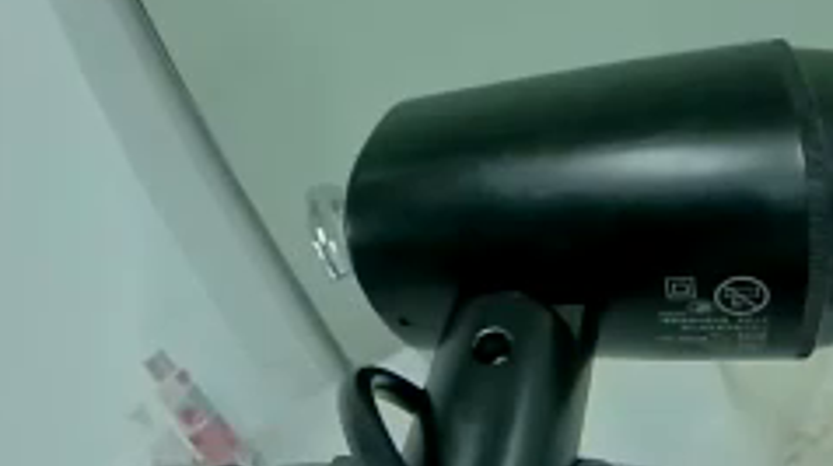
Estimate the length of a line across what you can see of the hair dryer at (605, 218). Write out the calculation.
Physical size ~ 6.9 cm
Opposite edges: (605, 64), (605, 352)
Size in pixels = 352 - 64 = 288 px
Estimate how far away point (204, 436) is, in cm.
58.8
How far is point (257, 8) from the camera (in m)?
0.72
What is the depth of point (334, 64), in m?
0.72
